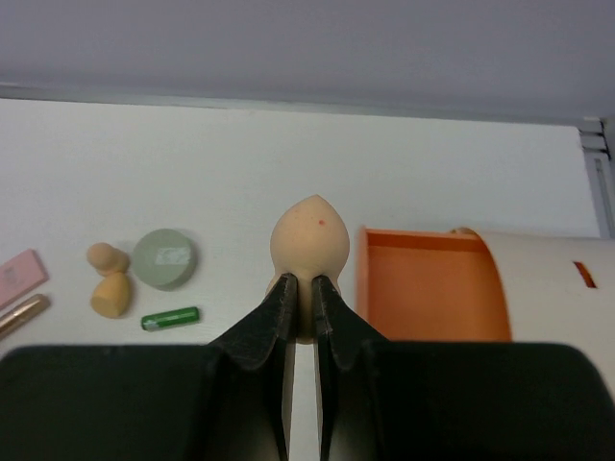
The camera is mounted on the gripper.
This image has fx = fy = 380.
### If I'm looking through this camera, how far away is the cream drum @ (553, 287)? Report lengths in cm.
23.1 centimeters

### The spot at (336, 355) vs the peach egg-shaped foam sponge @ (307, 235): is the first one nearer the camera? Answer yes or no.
yes

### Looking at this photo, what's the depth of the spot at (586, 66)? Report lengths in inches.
19.0 inches

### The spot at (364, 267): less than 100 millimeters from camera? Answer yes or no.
no

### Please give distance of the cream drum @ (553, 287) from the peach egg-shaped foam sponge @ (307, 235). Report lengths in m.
0.173 meters

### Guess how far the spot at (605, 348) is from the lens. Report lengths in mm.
211 millimeters

